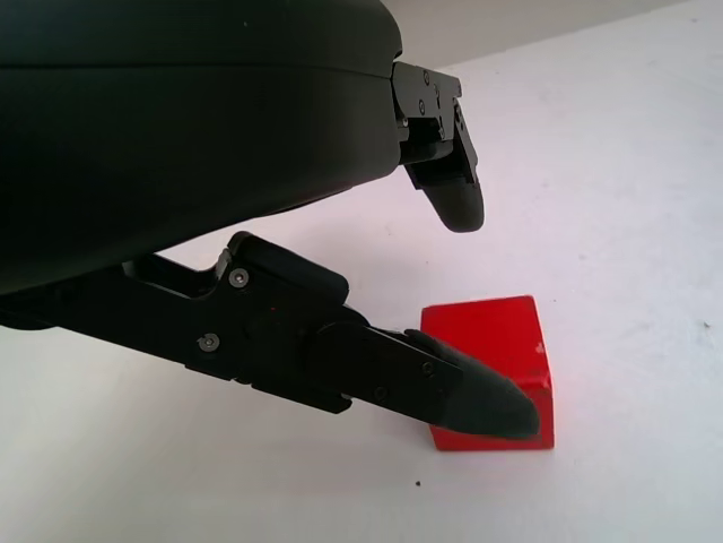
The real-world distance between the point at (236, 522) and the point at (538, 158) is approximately twelve inches.
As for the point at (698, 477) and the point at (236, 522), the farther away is the point at (236, 522).
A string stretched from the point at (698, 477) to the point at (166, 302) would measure eight inches.
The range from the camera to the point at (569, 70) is fifteen inches.
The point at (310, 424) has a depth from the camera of nine inches.
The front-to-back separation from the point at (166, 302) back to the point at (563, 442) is five inches.
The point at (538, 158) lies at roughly thirteen inches from the camera.
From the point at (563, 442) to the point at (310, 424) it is five inches.
